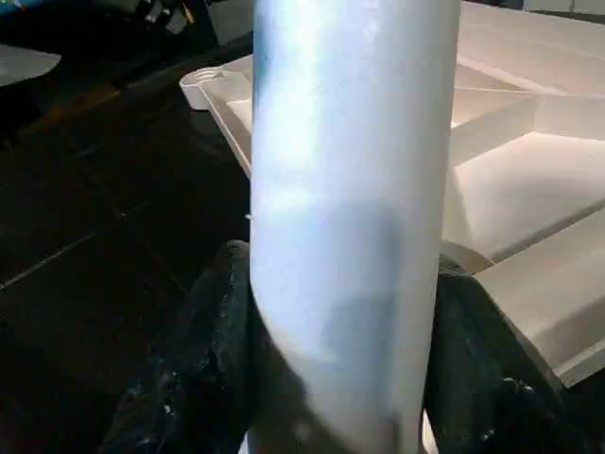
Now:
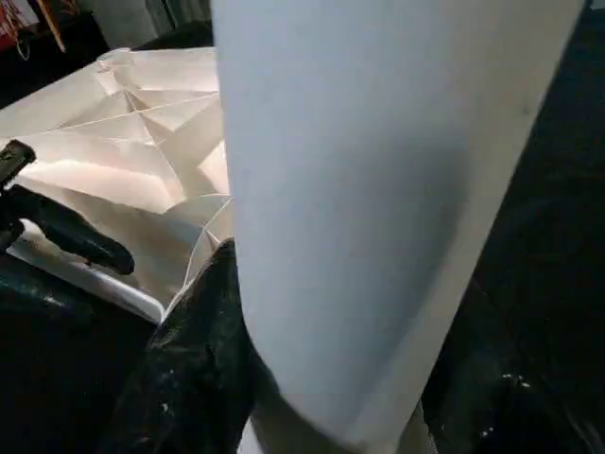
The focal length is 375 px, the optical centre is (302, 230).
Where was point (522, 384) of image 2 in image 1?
on the gripper
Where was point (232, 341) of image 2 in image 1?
on the gripper
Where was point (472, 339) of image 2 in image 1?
on the gripper
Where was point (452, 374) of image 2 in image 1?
on the gripper
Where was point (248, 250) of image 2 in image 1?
moved
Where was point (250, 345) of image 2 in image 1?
on the gripper
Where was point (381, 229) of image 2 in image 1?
out of view
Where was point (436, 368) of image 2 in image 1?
on the gripper
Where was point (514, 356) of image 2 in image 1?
on the gripper
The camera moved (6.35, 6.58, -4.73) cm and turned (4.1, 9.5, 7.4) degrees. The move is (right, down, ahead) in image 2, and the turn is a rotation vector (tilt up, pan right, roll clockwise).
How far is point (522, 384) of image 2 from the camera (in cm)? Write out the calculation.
Same point in image 1: it moves with the camera, so can't triangulate
Estimated depth ≈ 5.8 cm
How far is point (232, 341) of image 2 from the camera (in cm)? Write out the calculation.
Same point in image 1: it moves with the camera, so can't triangulate
Estimated depth ≈ 6.5 cm
